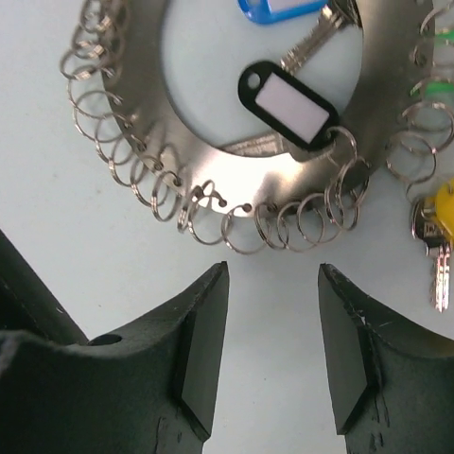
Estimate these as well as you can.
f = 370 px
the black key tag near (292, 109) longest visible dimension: 4.7 centimeters
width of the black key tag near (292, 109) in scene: 2.2 centimeters
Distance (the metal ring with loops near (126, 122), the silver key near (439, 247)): 15.2 centimeters
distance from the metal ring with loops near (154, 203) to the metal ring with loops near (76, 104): 5.9 centimeters
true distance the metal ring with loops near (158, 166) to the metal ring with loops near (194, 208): 2.5 centimeters
